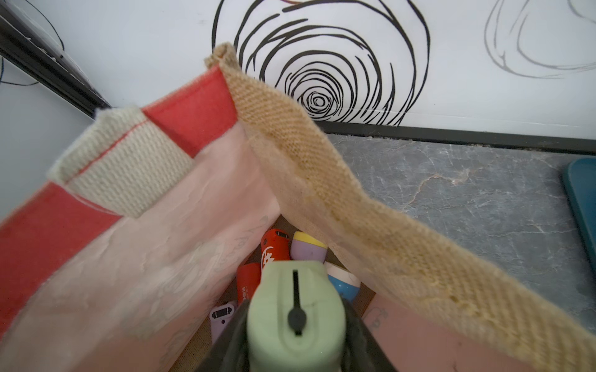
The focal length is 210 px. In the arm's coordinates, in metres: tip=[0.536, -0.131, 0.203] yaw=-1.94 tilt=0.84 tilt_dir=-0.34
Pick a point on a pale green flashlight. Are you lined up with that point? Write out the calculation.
Pale green flashlight: at (291, 347)
Where the gripper would land if lowered straight down: (296, 305)
Gap right in the picture ≈ 0.000 m
Gap up in the picture ≈ -0.008 m
Picture right, in the arm's axes = (cos(yaw), sin(yaw)) = (cos(-1.94), sin(-1.94)) = (-0.361, -0.933)
Picture up, in the arm's axes = (-sin(yaw), cos(yaw)) = (0.933, -0.361)
Move = gap right · picture right + gap up · picture up = 0.000 · (-0.361, -0.933) + (-0.008) · (0.933, -0.361) = (-0.007, 0.003) m
Goal = tip + move = (0.536, -0.131) + (-0.007, 0.003) = (0.529, -0.128) m
Distance to move = √((-0.007)² + 0.003²) = 0.008 m
Lined up (within 0.02 m)? 0.008 < 0.02, so yes
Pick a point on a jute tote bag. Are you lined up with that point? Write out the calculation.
Jute tote bag: at (322, 154)
Where the gripper would land if lowered straight down: (296, 305)
Gap right in the picture ≈ 0.012 m
Gap up in the picture ≈ 0.051 m
Picture right, in the arm's axes = (cos(yaw), sin(yaw)) = (cos(-1.94), sin(-1.94)) = (-0.361, -0.933)
Picture up, in the arm's axes = (-sin(yaw), cos(yaw)) = (0.933, -0.361)
Move = gap right · picture right + gap up · picture up = 0.012 · (-0.361, -0.933) + 0.051 · (0.933, -0.361) = (0.043, -0.030) m
Goal = tip + move = (0.536, -0.131) + (0.043, -0.030) = (0.579, -0.161) m
Distance to move = √(0.043² + (-0.030)²) = 0.052 m
Lined up (within 0.02 m)? 0.052 ≥ 0.02, so no
